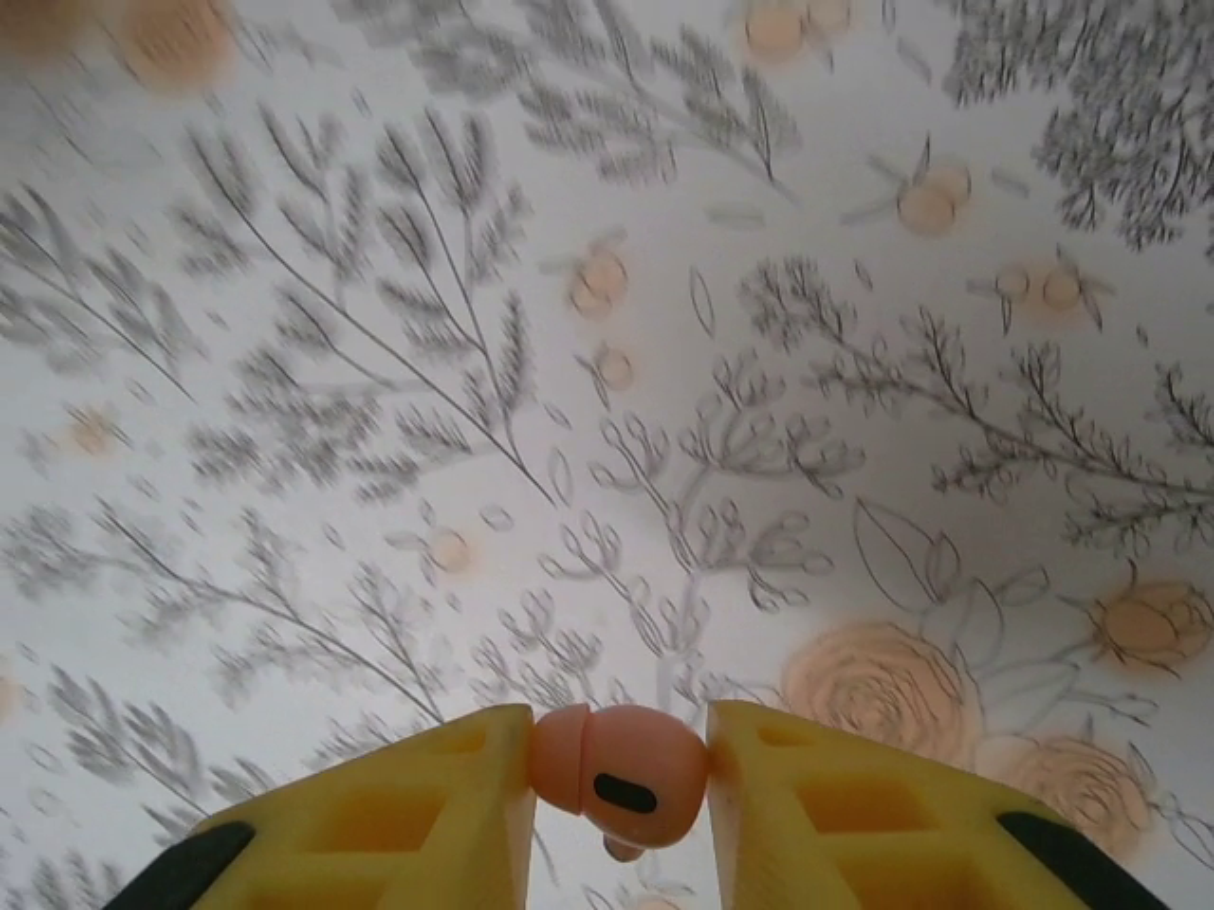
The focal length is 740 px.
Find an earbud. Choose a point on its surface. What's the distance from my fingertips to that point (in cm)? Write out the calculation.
Where the fingertips would meet: pixel (621, 736), depth ≈ 9.3 cm
Earbud: pixel (621, 766), depth ≈ 8.6 cm
Forward = object depth - fingertip depth = 8.6 - 9.3 = -0.7 cm
Right of the fingertips ≈ 0.0 cm
Down from the fingertips ≈ 0.1 cm
Distance = √(forward² + right² + down²) = √((-0.7)² + 0.0² + 0.1²) = 0.7 cm
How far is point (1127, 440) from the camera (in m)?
0.142
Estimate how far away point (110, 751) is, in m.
0.183
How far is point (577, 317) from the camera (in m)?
0.159
